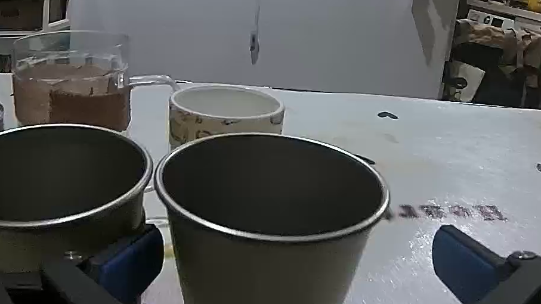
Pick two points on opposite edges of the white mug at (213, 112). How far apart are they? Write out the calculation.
Actual size: about 6.5 cm
Edge pixels: (169, 119), (281, 102)
Size in the image = sqrt((281 - 169)^2 + (119 - 102)^2) = 113 px
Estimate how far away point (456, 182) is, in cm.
42.1
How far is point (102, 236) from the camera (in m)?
0.126
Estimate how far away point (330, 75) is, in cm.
131.3
